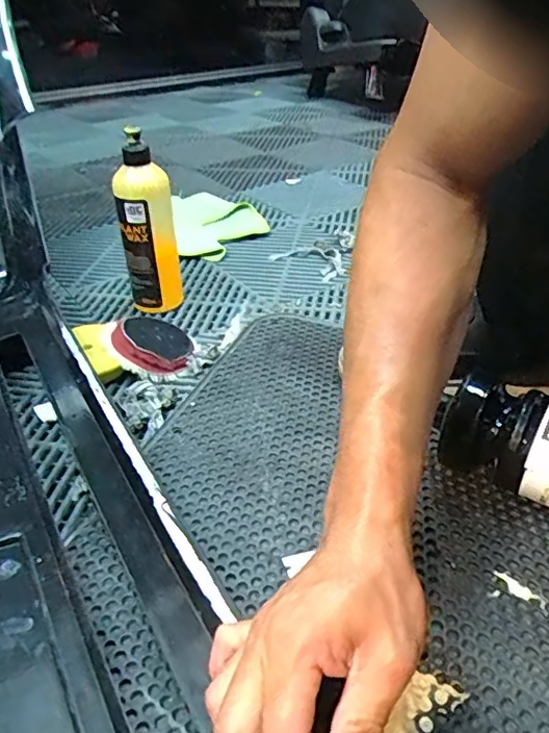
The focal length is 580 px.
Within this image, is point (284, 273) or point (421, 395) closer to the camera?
point (421, 395)

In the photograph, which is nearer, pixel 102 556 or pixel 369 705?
pixel 369 705

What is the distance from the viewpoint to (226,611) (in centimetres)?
35.0

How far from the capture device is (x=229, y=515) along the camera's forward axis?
1.488ft

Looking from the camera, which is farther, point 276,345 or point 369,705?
point 276,345

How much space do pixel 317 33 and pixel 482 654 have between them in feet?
5.584

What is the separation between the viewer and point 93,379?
54.7 cm

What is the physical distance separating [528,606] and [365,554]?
16.2 centimetres

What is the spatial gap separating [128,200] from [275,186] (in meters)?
0.503

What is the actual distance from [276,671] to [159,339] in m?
0.412

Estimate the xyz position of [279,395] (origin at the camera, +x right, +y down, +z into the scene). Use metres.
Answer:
(0.005, 0.028, 0.574)

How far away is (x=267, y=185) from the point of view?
3.585 ft

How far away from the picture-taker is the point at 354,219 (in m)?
0.959

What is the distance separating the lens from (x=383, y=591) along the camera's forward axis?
284 mm

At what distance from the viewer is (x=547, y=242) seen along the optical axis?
0.462 m

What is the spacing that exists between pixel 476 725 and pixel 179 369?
0.406 metres

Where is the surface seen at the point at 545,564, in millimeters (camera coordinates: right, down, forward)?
(191, 140, 409)

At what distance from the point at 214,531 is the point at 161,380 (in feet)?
0.665

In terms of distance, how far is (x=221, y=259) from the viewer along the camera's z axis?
2.738ft

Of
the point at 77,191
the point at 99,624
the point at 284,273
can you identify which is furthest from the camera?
the point at 77,191

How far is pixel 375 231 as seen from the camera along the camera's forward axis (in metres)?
0.357

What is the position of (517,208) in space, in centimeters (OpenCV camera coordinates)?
(18.3, -11.9, 43.7)

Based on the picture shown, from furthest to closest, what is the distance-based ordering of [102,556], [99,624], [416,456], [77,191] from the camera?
[77,191] → [102,556] → [99,624] → [416,456]
